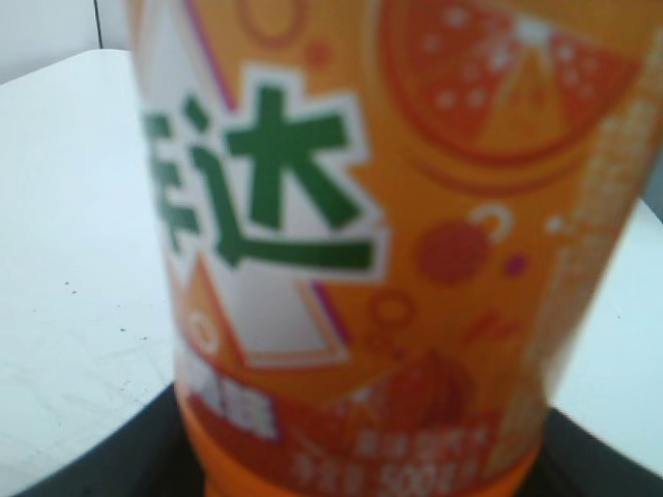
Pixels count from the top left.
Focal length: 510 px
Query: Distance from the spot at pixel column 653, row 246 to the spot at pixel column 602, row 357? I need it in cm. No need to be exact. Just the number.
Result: 13
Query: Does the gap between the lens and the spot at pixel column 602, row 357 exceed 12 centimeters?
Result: yes
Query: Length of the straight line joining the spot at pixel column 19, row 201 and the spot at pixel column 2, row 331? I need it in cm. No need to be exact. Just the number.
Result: 12
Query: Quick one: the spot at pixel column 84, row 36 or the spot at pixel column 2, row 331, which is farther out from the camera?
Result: spot at pixel column 84, row 36
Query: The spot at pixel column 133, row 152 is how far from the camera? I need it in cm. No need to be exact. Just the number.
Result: 38
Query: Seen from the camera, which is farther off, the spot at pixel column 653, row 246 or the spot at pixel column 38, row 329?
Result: spot at pixel column 653, row 246
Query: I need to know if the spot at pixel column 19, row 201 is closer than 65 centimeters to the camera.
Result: yes
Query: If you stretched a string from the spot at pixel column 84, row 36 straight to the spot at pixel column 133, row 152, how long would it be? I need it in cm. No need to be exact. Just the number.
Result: 37
